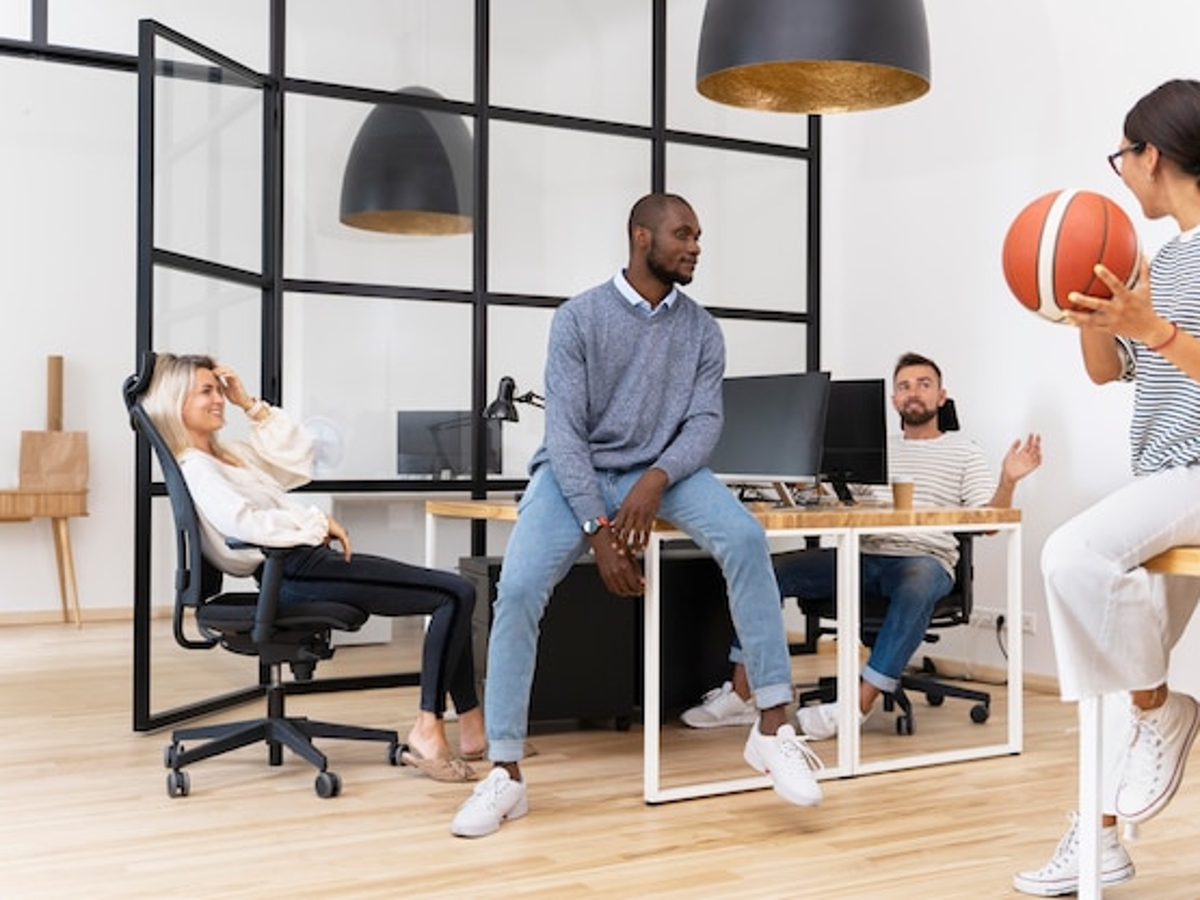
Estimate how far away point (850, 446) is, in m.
4.734
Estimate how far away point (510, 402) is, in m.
5.023
